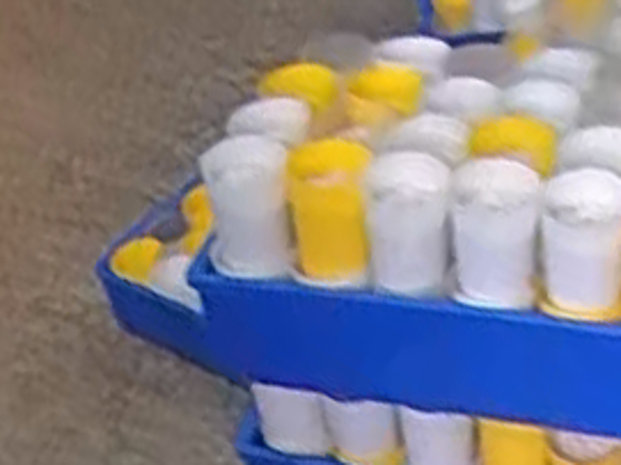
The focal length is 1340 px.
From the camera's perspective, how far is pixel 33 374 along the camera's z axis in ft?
5.231

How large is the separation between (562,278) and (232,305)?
0.832 feet

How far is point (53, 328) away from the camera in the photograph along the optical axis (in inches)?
64.95

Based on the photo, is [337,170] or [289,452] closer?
[337,170]

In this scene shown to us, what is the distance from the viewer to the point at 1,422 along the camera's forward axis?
155.9 centimetres

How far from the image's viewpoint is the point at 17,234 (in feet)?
5.911

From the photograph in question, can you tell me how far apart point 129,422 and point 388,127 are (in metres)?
0.623

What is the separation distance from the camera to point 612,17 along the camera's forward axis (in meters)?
1.655

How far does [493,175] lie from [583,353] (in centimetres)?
13.5

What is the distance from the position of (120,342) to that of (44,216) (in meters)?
0.290

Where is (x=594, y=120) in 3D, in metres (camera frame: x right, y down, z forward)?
(0.207, -0.082, 0.969)

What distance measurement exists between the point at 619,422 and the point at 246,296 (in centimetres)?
28.5

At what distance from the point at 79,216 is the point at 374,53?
2.604 feet

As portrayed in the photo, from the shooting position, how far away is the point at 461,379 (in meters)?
0.944

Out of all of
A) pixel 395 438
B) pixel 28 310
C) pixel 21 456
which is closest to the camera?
pixel 395 438

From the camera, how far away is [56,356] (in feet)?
5.306

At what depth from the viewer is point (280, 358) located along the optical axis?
40.02 inches

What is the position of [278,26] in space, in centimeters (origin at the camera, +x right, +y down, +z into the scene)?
(-4.8, -31.3, 205.7)

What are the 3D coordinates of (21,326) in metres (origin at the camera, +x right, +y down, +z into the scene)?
(-0.350, 0.115, 1.666)

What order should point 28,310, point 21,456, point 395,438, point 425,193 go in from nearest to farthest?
point 425,193 → point 395,438 → point 21,456 → point 28,310

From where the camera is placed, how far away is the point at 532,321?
0.891 m

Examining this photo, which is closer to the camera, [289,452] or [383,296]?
[383,296]

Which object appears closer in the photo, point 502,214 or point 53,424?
point 502,214
